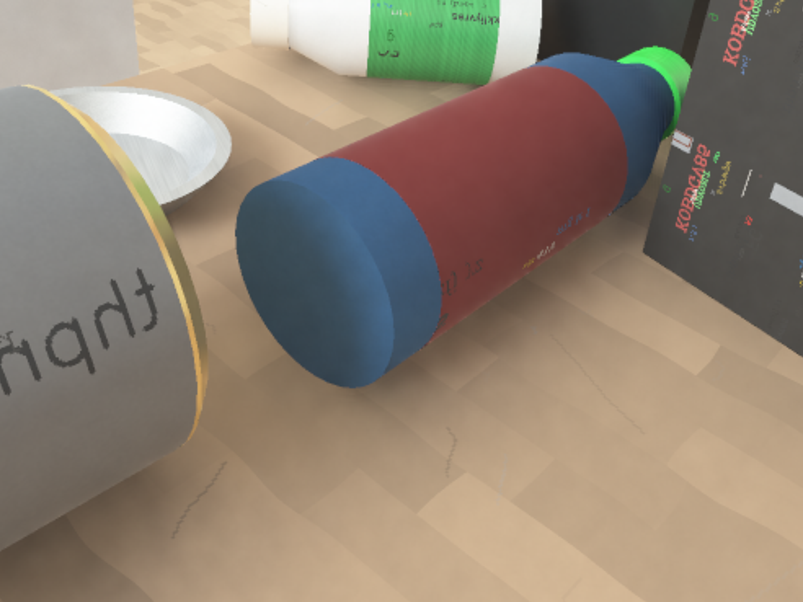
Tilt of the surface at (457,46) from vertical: 1°
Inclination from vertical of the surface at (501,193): 41°
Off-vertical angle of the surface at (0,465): 5°
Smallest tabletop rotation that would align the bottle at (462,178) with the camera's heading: 39°
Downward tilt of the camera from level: 39°
